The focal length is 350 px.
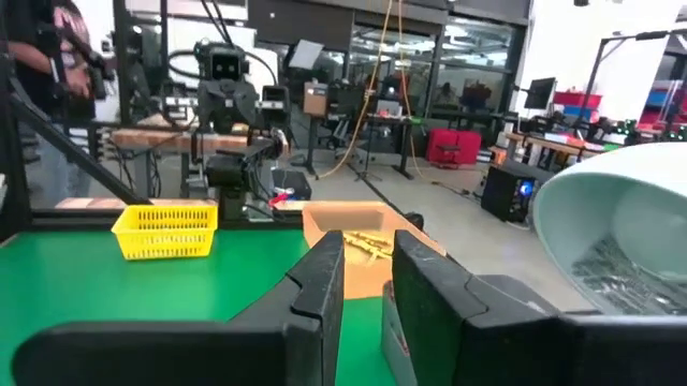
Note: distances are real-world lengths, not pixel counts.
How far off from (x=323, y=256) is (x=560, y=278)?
9.221 feet

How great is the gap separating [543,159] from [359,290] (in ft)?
13.08

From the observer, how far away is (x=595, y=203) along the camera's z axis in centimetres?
21.2

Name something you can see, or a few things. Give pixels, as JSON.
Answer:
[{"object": "yellow tray", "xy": [166, 229]}]

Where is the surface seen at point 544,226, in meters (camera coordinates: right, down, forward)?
(0.138, 0.025, 0.235)

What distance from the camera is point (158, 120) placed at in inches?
74.22

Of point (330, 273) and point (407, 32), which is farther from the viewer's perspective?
point (407, 32)

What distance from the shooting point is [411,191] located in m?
4.03

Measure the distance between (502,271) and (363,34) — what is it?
11.833 feet

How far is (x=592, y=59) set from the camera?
4098 millimetres

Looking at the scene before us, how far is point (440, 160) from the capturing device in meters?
5.35

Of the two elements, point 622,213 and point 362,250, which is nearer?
point 622,213

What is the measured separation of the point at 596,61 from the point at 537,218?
14.797ft

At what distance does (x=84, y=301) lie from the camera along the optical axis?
0.44 m

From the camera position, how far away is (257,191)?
71.3 cm

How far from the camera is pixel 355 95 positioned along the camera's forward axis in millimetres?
3869

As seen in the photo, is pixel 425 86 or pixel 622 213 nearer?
pixel 622 213

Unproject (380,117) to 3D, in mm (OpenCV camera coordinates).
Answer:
(490, -901, 4321)
